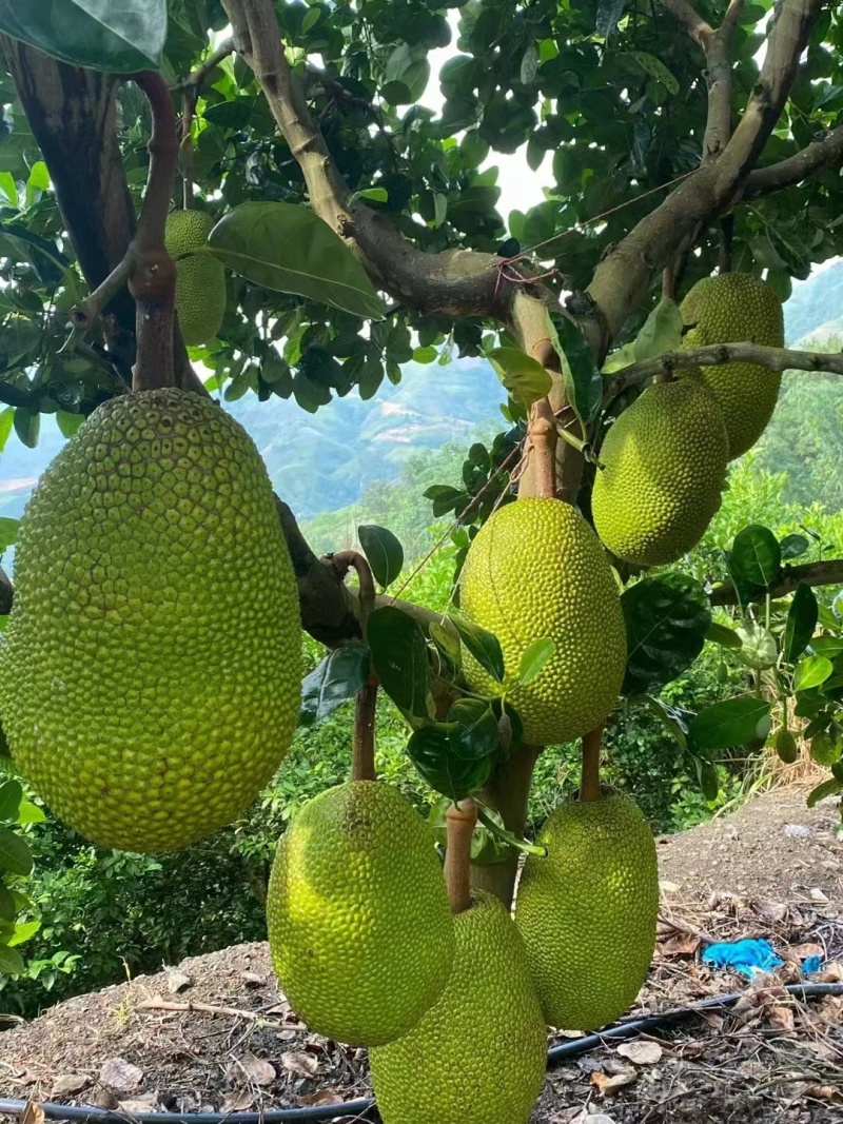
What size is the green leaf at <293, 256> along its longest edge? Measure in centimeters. 17.4 centimeters
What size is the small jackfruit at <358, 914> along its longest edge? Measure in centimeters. 30.3 centimeters
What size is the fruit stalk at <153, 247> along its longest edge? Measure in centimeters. 27.5 centimeters
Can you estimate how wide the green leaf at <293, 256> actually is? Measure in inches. 3.2 inches
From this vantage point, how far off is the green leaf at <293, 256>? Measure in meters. 1.342 meters
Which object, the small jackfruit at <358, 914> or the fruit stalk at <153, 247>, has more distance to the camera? the small jackfruit
